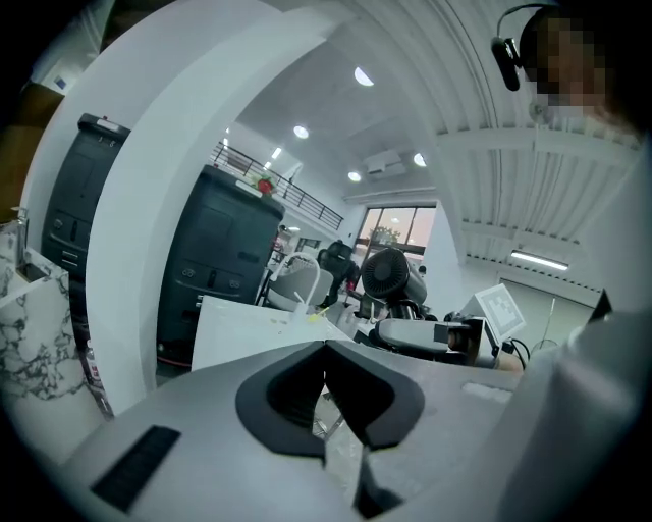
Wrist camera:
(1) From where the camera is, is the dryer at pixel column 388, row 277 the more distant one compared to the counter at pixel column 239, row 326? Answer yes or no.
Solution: No
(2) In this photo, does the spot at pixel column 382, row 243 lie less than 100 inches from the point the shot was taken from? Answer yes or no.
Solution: No
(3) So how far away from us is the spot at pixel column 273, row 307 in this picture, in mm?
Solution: Around 1126 millimeters.
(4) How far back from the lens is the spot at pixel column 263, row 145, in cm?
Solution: Estimated at 480.9 centimeters.
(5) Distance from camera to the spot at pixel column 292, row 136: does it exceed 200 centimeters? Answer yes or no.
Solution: Yes
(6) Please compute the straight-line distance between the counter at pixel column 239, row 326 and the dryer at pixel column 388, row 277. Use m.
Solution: They're about 0.587 meters apart.
